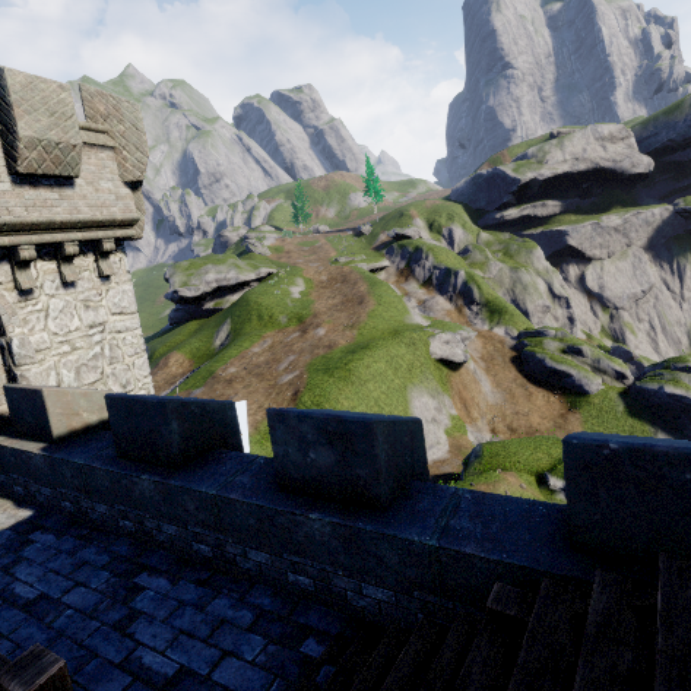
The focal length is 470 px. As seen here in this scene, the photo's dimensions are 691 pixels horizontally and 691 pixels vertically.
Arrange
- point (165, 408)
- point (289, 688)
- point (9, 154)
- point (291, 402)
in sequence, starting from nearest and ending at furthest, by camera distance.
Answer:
point (289, 688) < point (165, 408) < point (9, 154) < point (291, 402)

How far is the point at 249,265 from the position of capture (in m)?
60.0

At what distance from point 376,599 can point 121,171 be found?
10451 mm

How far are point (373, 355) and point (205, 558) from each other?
1165 inches

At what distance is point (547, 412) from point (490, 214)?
133 ft

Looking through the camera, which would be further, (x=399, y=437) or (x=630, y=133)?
(x=630, y=133)

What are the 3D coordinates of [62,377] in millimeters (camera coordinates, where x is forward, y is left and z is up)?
(9839, 5999, -652)

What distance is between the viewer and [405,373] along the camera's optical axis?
35.6 meters

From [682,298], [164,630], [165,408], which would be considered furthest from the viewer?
[682,298]

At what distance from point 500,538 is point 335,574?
1760 millimetres

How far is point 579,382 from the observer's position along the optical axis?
37.5m

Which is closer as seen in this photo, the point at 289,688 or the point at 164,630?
the point at 289,688

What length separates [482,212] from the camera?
72.4m

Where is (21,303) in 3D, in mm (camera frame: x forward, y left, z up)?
(8984, 6384, 850)

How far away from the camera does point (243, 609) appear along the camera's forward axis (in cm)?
532

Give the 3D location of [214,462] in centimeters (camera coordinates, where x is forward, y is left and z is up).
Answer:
(643, 178, -155)

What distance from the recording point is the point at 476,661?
318cm

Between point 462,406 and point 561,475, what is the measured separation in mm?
13372

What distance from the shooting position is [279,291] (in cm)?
5072

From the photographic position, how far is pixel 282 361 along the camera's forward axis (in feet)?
126

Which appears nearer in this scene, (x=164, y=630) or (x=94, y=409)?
(x=164, y=630)

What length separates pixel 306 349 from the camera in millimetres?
39212

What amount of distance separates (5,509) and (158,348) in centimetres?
4864
